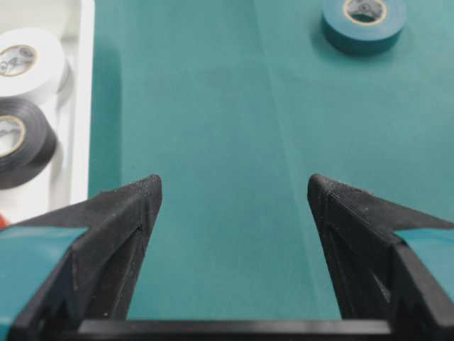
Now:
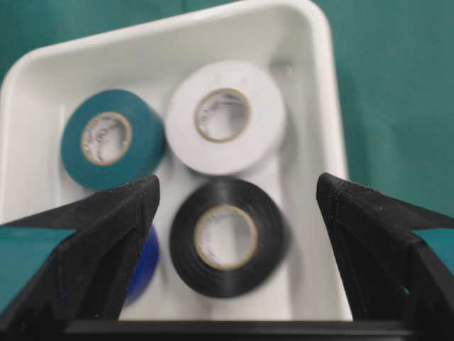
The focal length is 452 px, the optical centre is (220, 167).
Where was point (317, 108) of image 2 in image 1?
[79, 49]
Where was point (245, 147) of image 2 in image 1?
[28, 79]
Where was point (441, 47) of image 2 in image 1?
[178, 34]
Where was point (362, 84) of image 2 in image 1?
[124, 53]
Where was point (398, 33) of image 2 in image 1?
[152, 25]
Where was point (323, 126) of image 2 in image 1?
[79, 56]
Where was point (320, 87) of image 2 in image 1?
[82, 34]
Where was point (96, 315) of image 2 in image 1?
on the gripper
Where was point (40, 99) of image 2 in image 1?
out of view
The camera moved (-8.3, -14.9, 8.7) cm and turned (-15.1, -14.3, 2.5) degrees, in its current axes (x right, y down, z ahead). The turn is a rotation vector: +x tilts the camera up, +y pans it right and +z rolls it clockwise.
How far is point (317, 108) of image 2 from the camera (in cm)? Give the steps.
Same point in image 1: (79, 49)
Lens distortion: small
With the camera's turn undone = (79, 49) rotated by (15.1, 14.3, -2.5) degrees = (180, -77)
Parallax in y = -77 - 108 = -185 px
Pixels from centre = -77 - 167 = -244 px
Depth = (focal length * move down - pixels from centre * move ahead) / parallax = (452 * (-14.9) - (-244) * 8.7) / (-185) = (-6734.8 - (-2122.8)) / (-185) = -4612 / (-185) = 24.9 cm
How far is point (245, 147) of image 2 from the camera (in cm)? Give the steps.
Same point in image 1: (28, 79)
Lens distortion: small
With the camera's turn undone = (28, 79) rotated by (15.1, 14.3, -2.5) degrees = (135, -37)
Parallax in y = -37 - 147 = -184 px
Pixels from centre = -37 - 167 = -204 px
Depth = (focal length * move down - pixels from centre * move ahead) / parallax = (452 * (-14.9) - (-204) * 8.7) / (-184) = (-6734.8 - (-1774.8)) / (-184) = -4960 / (-184) = 27.0 cm
